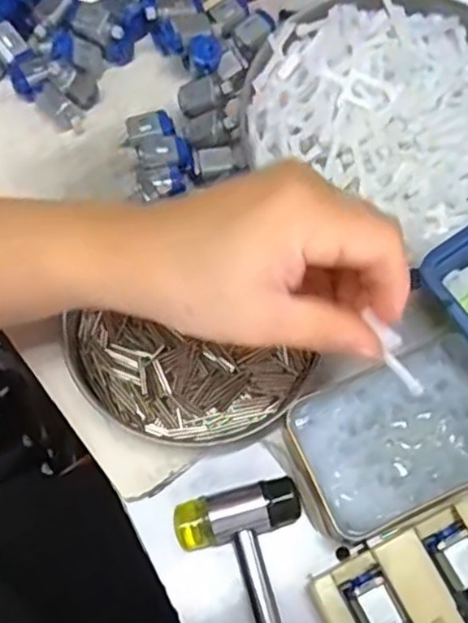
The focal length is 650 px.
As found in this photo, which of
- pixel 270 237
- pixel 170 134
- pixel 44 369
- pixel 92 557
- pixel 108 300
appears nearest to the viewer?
pixel 270 237

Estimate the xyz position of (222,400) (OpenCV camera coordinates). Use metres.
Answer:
(-0.006, 0.048, 0.339)

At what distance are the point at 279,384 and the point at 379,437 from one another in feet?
0.192

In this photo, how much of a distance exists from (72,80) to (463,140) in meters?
0.224

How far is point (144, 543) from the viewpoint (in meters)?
0.320

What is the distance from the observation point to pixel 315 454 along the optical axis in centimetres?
31.2

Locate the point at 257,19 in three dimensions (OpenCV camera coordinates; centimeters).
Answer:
(1.5, -18.0, 43.6)

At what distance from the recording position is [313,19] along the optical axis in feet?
1.325

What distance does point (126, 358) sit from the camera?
351mm

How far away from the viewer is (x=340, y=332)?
10.16 inches

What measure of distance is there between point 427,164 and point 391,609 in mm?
236

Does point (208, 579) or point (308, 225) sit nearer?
point (308, 225)

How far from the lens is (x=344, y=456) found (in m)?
0.318

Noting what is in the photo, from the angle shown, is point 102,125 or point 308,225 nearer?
point 308,225

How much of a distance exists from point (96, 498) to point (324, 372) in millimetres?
250

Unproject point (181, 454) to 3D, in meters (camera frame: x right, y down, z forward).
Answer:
(-0.027, 0.075, 0.334)

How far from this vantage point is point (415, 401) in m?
0.342

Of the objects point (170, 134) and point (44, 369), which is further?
point (170, 134)

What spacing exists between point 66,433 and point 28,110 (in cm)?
37.6

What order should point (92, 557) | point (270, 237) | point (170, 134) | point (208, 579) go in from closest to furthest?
1. point (270, 237)
2. point (208, 579)
3. point (170, 134)
4. point (92, 557)

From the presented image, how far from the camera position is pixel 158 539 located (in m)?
0.322

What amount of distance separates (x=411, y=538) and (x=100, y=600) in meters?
0.284

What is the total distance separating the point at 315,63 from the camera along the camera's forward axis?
0.399m
